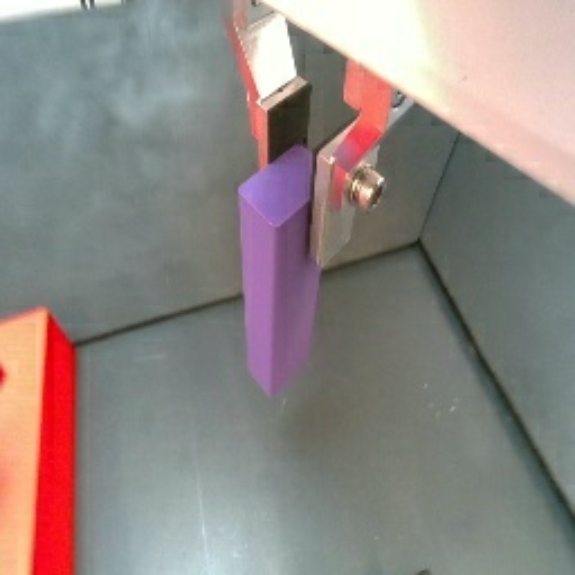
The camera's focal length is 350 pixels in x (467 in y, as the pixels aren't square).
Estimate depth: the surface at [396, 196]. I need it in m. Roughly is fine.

About 0.36 m from the camera.

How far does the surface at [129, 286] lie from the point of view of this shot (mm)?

About 319 mm.

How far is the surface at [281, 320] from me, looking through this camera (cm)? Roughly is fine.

Roughly 17 cm from the viewpoint.

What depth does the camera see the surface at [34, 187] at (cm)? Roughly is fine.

29 cm, roughly.

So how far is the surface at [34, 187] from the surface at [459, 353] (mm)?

About 383 mm.

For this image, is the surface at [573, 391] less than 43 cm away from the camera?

yes

